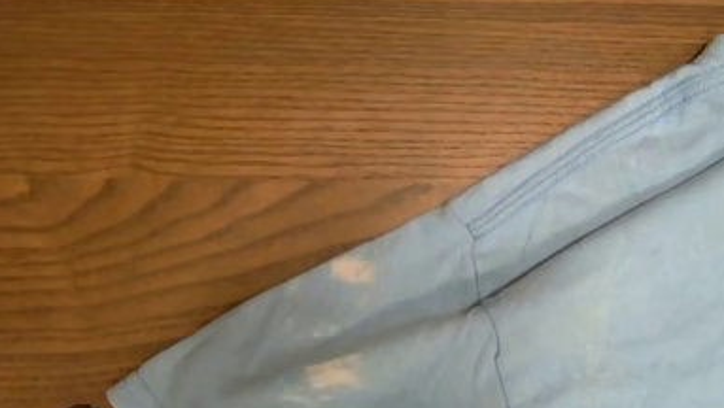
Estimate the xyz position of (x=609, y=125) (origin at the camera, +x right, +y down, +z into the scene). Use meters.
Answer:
(0.119, -0.038, 0.288)

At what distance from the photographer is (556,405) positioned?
26.9 cm

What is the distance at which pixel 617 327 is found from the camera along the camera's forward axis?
274 mm

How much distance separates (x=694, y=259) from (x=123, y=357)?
0.877 feet

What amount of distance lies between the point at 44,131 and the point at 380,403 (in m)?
0.20

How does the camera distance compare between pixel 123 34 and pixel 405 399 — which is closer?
pixel 405 399

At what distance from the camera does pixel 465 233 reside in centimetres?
28.3

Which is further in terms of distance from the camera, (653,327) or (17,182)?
(17,182)

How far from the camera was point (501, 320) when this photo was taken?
276mm

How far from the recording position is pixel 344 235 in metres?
0.29

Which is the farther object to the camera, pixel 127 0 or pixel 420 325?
pixel 127 0

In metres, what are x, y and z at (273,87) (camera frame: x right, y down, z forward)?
(-0.041, -0.055, 0.298)

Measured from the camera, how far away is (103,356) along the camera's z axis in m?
0.28

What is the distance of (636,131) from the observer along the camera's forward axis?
28.7 cm

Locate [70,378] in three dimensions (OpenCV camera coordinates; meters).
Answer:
(-0.129, 0.078, 0.281)

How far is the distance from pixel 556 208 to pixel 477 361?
8.0 centimetres

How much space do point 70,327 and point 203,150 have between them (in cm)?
10.0

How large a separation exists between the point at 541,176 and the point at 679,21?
0.353ft

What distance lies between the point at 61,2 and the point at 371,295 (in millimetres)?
205

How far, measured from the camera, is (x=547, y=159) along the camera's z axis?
0.941ft

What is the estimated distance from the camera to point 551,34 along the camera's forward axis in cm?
29.7
